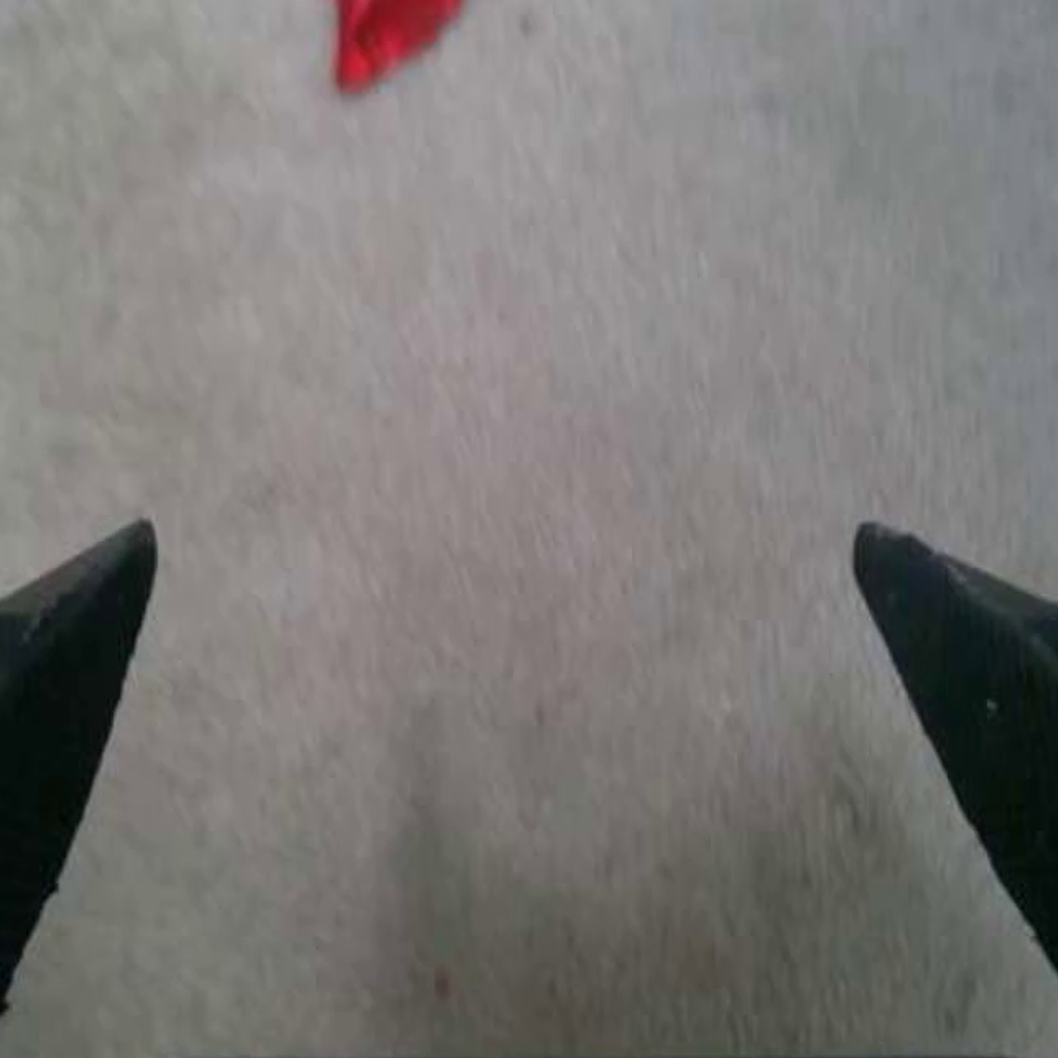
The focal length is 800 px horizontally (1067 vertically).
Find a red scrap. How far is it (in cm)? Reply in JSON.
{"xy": [394, 2], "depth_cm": 34.6}
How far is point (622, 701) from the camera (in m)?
0.219
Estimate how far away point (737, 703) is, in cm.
21.8
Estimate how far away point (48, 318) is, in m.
0.280
